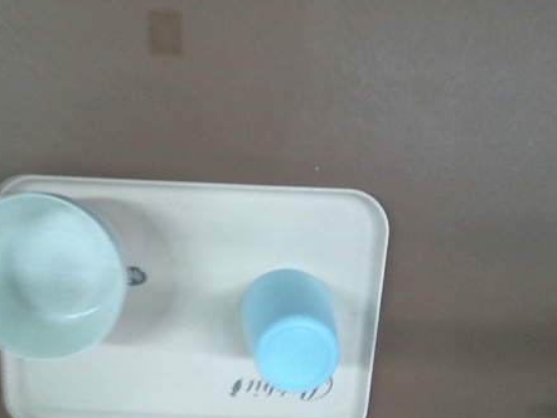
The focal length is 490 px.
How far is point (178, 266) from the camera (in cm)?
39.0
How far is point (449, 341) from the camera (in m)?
0.409
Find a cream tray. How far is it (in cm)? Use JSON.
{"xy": [195, 225], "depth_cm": 38.2}
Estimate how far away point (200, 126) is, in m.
0.364
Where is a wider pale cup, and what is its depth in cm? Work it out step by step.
Pixel: (38, 275)
Edge pixels: (37, 193), (37, 359)
Apparent size = 359 - 193 = 166 px
Actual size ≈ 11.9 cm
Distance = focal length * actual size / apparent size = 490 * 11.9 / 166 = 35.1 cm
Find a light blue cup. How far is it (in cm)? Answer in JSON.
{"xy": [290, 327], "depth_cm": 31.8}
